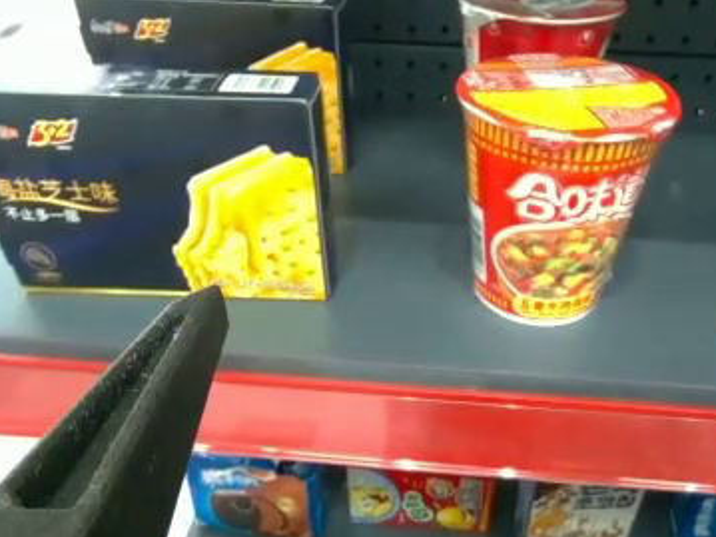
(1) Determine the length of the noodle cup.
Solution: 11.2 cm
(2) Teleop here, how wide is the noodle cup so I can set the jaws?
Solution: 7.3 cm
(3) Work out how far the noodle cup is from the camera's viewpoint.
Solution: 25.0 cm
